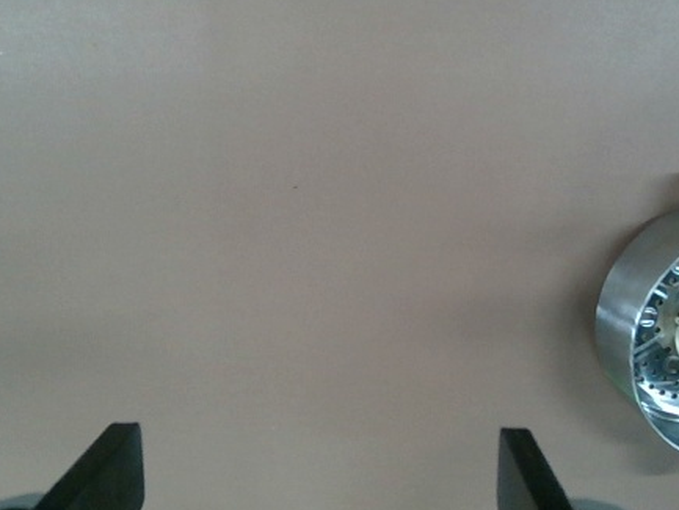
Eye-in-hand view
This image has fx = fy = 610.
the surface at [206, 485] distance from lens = 64.3 centimeters.
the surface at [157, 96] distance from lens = 53.7 centimeters.
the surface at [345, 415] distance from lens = 62.2 centimeters.
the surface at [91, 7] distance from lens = 51.7 centimeters.
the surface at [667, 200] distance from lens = 56.5 centimeters.
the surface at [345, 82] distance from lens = 53.5 centimeters.
